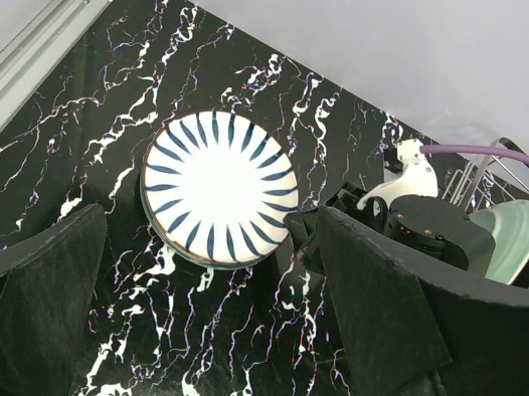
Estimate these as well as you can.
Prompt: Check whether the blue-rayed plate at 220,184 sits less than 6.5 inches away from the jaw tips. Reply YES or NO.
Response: NO

